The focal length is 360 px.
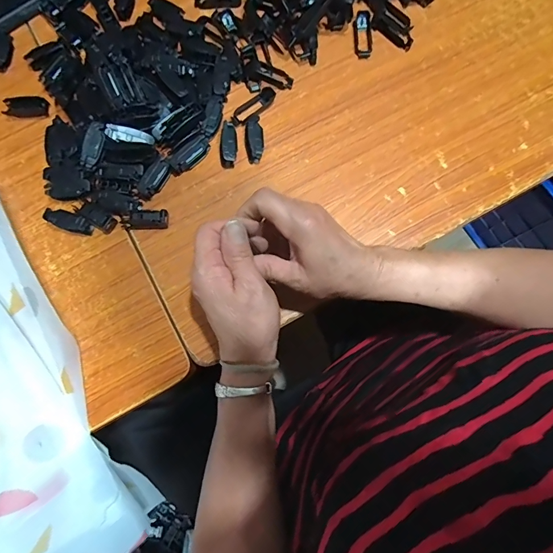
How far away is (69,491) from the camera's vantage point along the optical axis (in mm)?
349

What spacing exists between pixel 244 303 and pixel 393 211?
20.6 centimetres

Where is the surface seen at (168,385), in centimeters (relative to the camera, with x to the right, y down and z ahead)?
(-10.7, 10.8, 35.5)

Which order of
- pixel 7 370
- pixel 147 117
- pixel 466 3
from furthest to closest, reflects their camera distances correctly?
pixel 466 3, pixel 147 117, pixel 7 370

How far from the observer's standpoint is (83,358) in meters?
0.360

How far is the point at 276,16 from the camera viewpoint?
16.35 inches

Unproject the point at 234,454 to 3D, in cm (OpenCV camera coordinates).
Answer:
(-3.3, 13.7, 27.7)

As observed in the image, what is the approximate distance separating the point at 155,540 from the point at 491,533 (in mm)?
587

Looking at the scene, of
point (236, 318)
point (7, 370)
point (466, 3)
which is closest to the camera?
point (236, 318)

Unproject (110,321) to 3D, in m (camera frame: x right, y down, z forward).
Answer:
(-0.172, 0.046, 0.371)

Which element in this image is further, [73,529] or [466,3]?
[466,3]

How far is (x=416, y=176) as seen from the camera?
1.284ft

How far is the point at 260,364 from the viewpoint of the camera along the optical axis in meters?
0.284

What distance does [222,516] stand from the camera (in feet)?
0.914

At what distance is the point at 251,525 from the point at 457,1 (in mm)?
597

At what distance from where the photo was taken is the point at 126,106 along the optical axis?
0.377m

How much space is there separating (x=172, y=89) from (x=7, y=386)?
334 millimetres

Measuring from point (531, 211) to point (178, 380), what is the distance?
2.608 feet

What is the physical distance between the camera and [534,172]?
386mm

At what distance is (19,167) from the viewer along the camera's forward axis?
1.329 feet

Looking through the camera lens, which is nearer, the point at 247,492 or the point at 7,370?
the point at 247,492

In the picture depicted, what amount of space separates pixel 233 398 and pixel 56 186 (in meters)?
0.300
